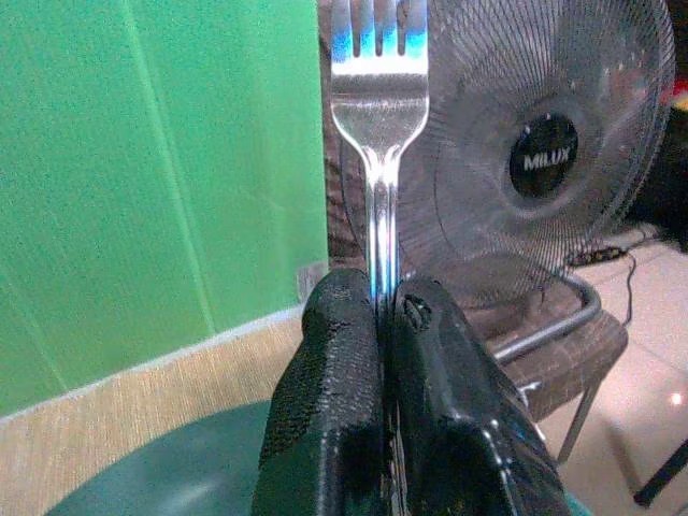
Tell me by how much the spot at (x=477, y=145) is farther from the camera than the spot at (x=288, y=86). (in centimetres) Reply in plain English. -> The distance from the camera to the spot at (x=477, y=145) exceeds that to the spot at (x=288, y=86) by 22.6 cm.
How much distance separates the camera from the spot at (x=396, y=42) in centimetres? Reply in plain English. -> Seen from the camera, the spot at (x=396, y=42) lies at a depth of 10.8 cm.
Along the viewing direction, how far away is the spot at (x=446, y=232) in centimetres? Reply in plain English. -> The range from the camera to the spot at (x=446, y=232) is 50.1 cm.
I want to know how far the spot at (x=425, y=90) is from the spot at (x=477, y=145). (in centimetres) Reply in plain English. -> Measured point to point, the spot at (x=425, y=90) and the spot at (x=477, y=145) are 37.5 cm apart.
Measure the straight-line distance from the spot at (x=288, y=86) to the spot at (x=446, y=232). (in centimetres) Reply in plain English. -> distance from the spot at (x=288, y=86) to the spot at (x=446, y=232) is roughly 31.3 cm
